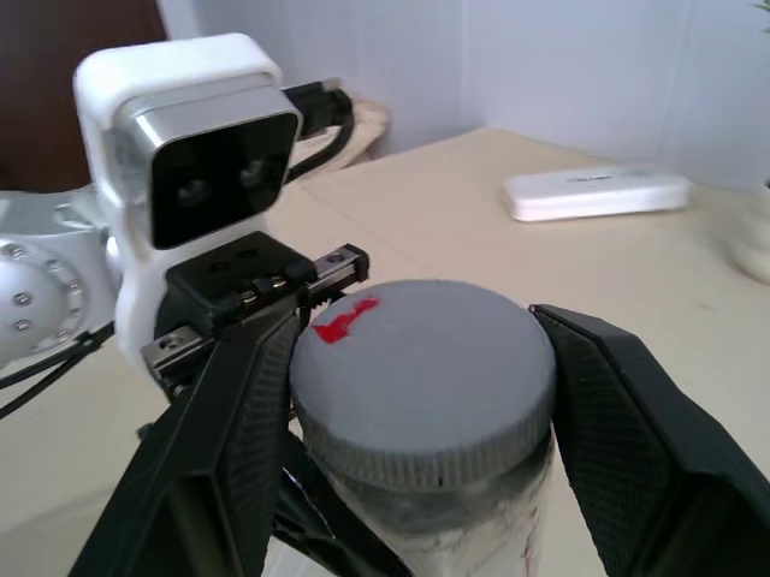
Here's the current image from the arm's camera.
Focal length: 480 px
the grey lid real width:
4.6 centimetres
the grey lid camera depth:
8.1 centimetres
